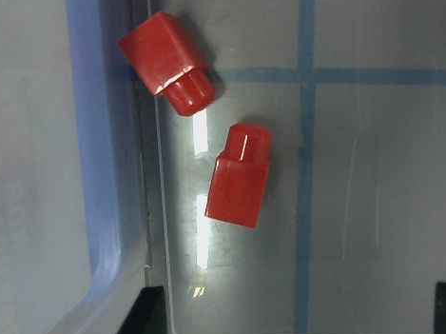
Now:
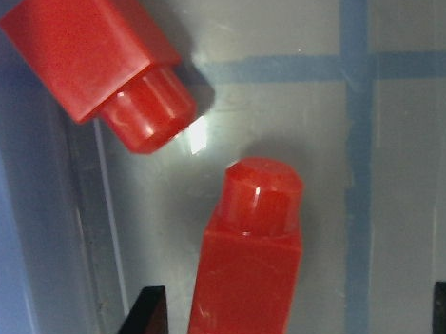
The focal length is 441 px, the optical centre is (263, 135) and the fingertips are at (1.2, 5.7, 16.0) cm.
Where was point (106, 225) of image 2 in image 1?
[156, 164]
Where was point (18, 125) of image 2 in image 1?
[116, 98]
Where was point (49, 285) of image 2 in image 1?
[125, 191]
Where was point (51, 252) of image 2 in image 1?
[127, 172]
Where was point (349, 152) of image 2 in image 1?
[301, 125]
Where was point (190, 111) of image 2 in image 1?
[212, 94]
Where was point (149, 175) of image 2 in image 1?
[185, 133]
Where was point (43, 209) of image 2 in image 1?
[124, 147]
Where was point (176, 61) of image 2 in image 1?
[206, 67]
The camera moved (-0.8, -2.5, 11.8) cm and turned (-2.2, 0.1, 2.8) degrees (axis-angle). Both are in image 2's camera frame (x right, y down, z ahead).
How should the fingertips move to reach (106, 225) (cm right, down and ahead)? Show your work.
Same point in image 1: (156, 164)
Lens distortion: small
Corrected for the turn = (156, 164) rotated by (2.2, -0.1, -2.8) degrees = (157, 152)
Shift in y = 152 - 225 = -73 px
Pixels from centre = 152 - 135 = 17 px
Depth = (focal length * move down - pixels from centre * move ahead) / shift = (441 * (-2.5) - 17 * 11.8) / (-73) = (-1102.5 - 200.6) / (-73) = -1303.1 / (-73) = 17.9 cm
Right of the camera = (x - centre x) * depth / focal length = (106 - 263) * 17.9 / 441 = -6.4 cm
Down from the camera = (y - centre y) * depth / focal length = (225 - 135) * 17.9 / 441 = 3.7 cm
Offset = (right, down, depth) - fingertips = (-6.4, 3.7, 17.9) - (1.2, 5.7, 16.0) = (-7.6, -2.0, 1.9) cm
Between the fingers? no
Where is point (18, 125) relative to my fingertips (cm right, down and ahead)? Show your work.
Same point in image 1: (116, 98)
Lens distortion: small
Corrected for the turn = (116, 98) rotated by (2.2, -0.1, -2.8) degrees = (113, 88)
Shift in x = 113 - 18 = 95 px
Pixels from centre = 113 - 263 = -150 px
Depth = (focal length * move right - pixels from centre * move ahead) / shift = (441 * (-0.8) - (-150) * 11.8) / 95 = (-352.8 - (-1770)) / 95 = 1417.2 / 95 = 14.9 cm
Right of the camera = (x - centre x) * depth / focal length = (18 - 263) * 14.9 / 441 = -8.3 cm
Down from the camera = (y - centre y) * depth / focal length = (125 - 135) * 14.9 / 441 = -0.3 cm
Offset = (right, down, depth) - fingertips = (-8.3, -0.3, 14.9) - (1.2, 5.7, 16.0) = (-9.5, -6.0, -1.1) cm
Between the fingers? no
